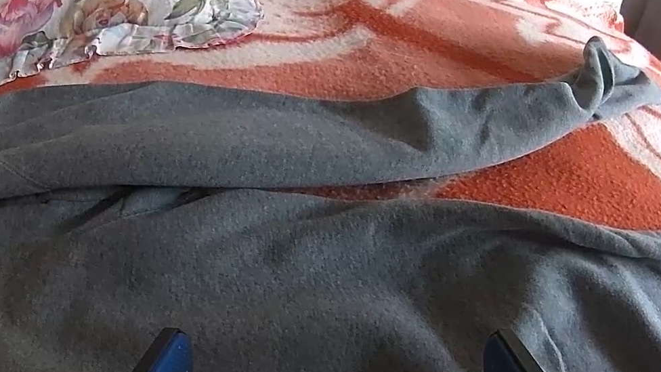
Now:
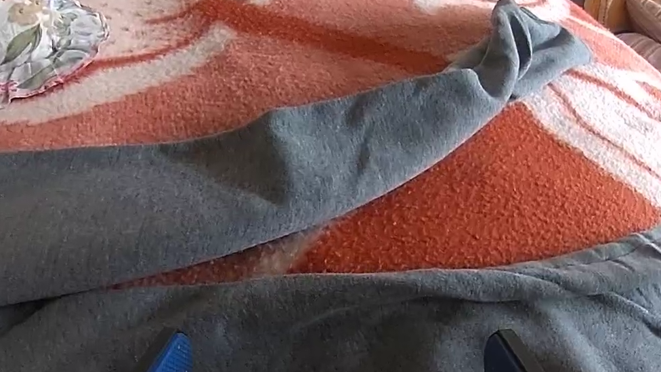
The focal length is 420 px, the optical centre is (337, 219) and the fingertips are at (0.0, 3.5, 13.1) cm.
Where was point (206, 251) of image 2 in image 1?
[364, 174]
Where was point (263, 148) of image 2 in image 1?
[410, 113]
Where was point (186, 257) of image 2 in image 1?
[348, 175]
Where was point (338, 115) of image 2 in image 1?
[467, 101]
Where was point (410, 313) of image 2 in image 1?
[516, 246]
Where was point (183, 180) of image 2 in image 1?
[342, 126]
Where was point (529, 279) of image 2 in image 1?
[606, 231]
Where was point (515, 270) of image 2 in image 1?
[595, 227]
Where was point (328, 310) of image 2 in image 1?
[458, 227]
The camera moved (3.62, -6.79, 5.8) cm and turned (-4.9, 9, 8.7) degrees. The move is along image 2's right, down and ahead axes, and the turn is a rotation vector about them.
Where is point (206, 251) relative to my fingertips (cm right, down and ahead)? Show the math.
In image 1: (364, 174)
Lens distortion: small
Corrected for the turn = (364, 174) rotated by (4.9, -9, -8.7) degrees = (288, 138)
Disparity in y = 138 - 251 = -113 px
Pixels from centre = 138 - 219 = -81 px
Depth = (focal length × move down - pixels from centre × move ahead) / disparity = (420 × (-6.79) - (-81) × 5.8) / (-113) = (-2851.8 - (-469.8)) / (-113) = -2382 / (-113) = 21.1 cm
Right of the camera ≈ -6.8 cm
Down from the camera ≈ 1.7 cm
Offset = (right, down, depth) - fingertips = (-6.8, 1.7, 21.1) - (0.0, 3.5, 13.1) = (-6.8, -1.8, 8.0) cm
Between the fingers? no
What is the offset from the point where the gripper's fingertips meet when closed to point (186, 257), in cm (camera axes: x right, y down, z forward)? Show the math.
In image 1: (348, 175)
Lens distortion: small
Corrected for the turn = (348, 175) rotated by (4.9, -9, -8.7) degrees = (272, 142)
Disparity in y = 142 - 257 = -115 px
Pixels from centre = 142 - 219 = -77 px
Depth = (focal length × move down - pixels from centre × move ahead) / disparity = (420 × (-6.79) - (-77) × 5.8) / (-115) = (-2851.8 - (-446.6)) / (-115) = -2405.2 / (-115) = 20.9 cm
Right of the camera ≈ -7.9 cm
Down from the camera ≈ 2.0 cm
Offset = (right, down, depth) - fingertips = (-7.9, 2.0, 20.9) - (0.0, 3.5, 13.1) = (-7.9, -1.5, 7.8) cm
Between the fingers? no
